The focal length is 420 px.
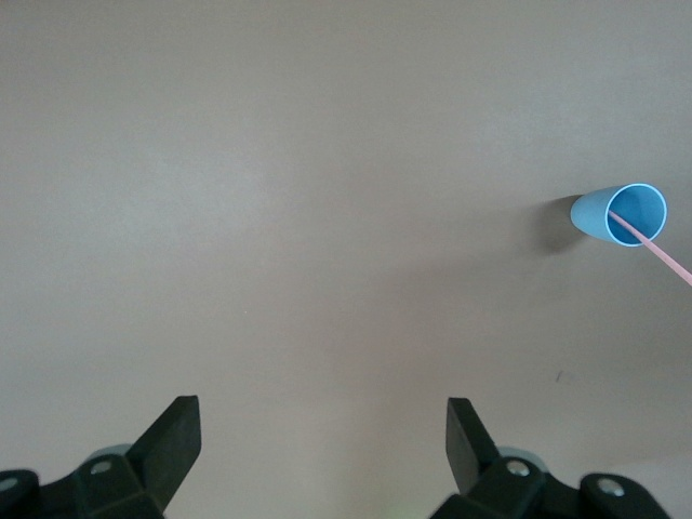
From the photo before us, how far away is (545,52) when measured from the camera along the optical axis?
58.0cm

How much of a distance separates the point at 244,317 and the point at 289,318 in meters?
0.067

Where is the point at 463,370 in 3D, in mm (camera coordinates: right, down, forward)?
(178, 165, 652)

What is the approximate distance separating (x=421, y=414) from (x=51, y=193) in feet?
2.109

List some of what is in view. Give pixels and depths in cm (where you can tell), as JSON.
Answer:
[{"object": "stick", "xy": [660, 254]}, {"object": "cup", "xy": [627, 214], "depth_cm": 57.1}]

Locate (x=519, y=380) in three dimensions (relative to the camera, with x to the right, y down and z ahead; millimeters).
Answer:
(268, 182, 657)

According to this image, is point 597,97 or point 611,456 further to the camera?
point 611,456

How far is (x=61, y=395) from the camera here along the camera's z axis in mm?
644

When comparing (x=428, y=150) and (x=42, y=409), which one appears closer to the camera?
(x=428, y=150)

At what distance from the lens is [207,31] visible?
0.566 m

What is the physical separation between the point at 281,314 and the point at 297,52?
372 millimetres

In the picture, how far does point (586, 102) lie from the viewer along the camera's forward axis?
1.941 ft

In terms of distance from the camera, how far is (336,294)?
628 millimetres

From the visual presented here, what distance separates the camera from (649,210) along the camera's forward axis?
53.4cm

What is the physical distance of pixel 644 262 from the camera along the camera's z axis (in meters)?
0.631

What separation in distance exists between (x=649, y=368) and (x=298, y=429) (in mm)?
564

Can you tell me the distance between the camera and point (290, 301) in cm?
62.8
